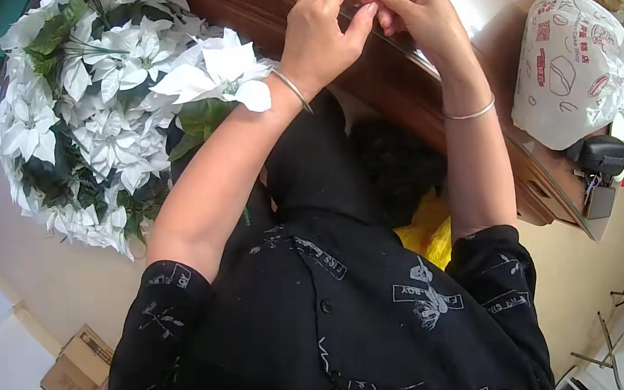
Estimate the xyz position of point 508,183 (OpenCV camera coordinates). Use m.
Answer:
(0.218, -0.008, 0.251)

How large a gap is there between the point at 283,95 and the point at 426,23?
0.499 ft

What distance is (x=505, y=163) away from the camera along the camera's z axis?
0.24 metres

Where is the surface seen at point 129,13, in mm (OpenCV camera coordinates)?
(-361, -338, 361)

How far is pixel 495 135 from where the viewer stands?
0.771ft

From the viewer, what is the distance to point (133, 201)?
2.033 feet

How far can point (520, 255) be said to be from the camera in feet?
0.77

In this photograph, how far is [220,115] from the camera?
26.9cm

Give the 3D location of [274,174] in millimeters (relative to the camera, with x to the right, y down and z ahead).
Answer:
(-53, -29, 395)

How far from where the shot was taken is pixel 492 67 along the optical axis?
29.3cm

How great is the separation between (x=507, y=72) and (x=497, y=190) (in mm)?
188

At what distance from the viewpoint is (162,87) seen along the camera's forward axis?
0.835ft

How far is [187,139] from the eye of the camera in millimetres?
349

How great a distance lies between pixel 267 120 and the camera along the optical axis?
9.96 inches

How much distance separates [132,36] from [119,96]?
134 mm
